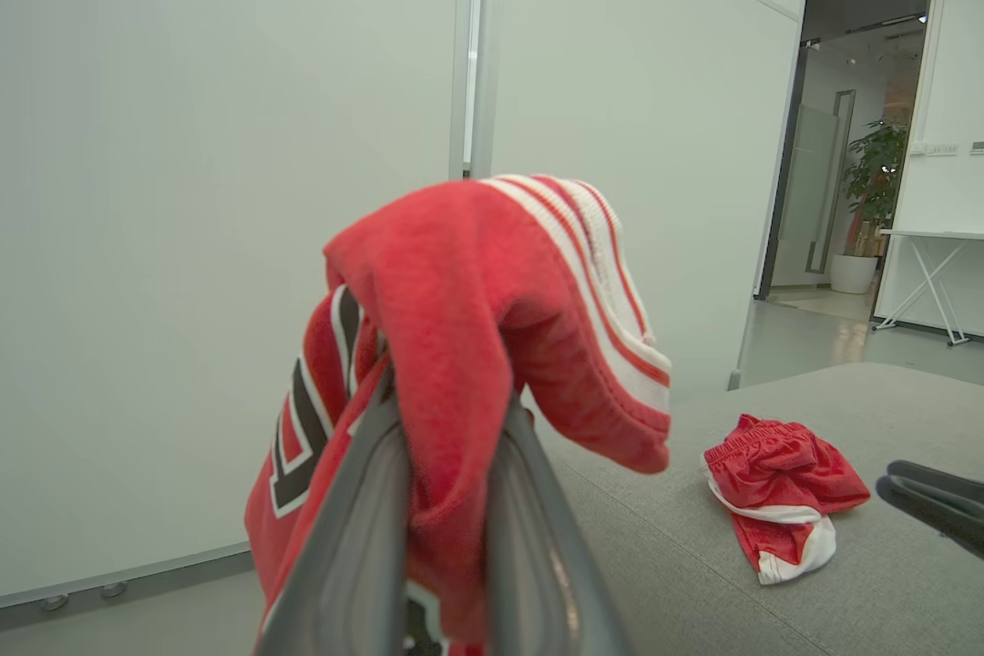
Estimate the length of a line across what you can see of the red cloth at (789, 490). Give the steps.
True size ≈ 16.8 cm
Edges: (747, 414), (827, 560)
Size in the image = √((827 - 747)² + (560 - 414)²) = 166 px
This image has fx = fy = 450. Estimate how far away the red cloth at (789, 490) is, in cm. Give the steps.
Depth = focal length · true size / size in the image = 450 · 16.8 / 166 = 45.5 cm
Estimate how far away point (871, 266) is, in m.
4.07
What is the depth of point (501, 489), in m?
0.07
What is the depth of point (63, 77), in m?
0.54
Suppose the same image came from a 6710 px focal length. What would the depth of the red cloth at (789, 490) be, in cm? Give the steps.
Depth = focal length · true size / size in the image = 6710 · 16.8 / 166 = 679.1 cm
